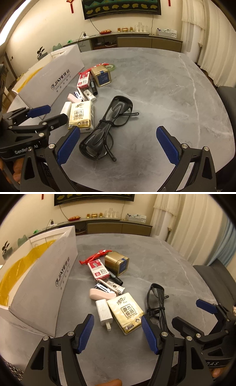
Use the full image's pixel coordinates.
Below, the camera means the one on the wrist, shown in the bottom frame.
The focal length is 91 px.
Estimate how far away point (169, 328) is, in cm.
17.8
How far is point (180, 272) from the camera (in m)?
0.326
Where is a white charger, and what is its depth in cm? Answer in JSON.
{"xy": [104, 312], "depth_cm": 15.5}
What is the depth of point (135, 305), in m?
0.176
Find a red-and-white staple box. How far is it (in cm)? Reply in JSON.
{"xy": [98, 269], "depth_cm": 23.3}
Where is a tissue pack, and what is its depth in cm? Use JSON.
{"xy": [125, 312], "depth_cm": 16.4}
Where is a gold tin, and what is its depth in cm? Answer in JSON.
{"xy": [117, 265], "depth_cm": 23.2}
